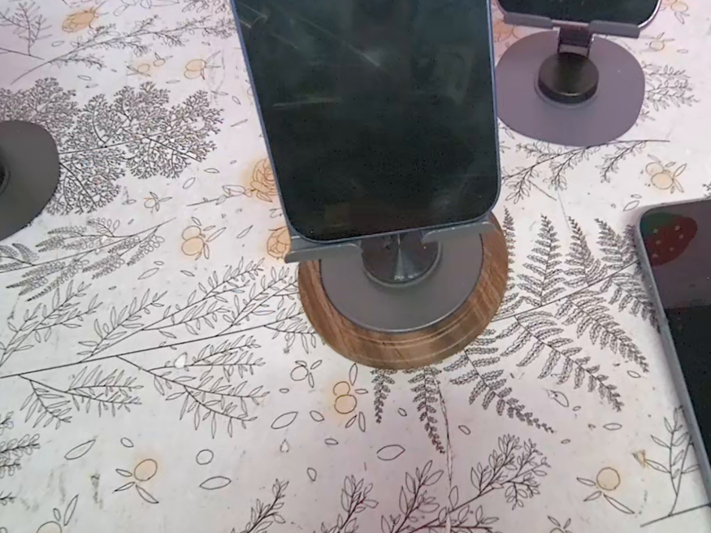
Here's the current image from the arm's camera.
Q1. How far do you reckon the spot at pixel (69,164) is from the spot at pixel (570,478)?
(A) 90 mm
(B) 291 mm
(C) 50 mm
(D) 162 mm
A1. B

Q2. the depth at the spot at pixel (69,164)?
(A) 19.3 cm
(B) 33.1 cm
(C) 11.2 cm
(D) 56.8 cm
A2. B

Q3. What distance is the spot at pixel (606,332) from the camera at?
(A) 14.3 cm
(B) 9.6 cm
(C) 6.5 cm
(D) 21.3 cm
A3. D

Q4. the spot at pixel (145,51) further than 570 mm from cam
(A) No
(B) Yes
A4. A

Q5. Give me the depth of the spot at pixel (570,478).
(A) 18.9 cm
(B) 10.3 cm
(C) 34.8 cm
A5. A

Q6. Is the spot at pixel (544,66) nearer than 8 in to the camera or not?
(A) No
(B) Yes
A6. A

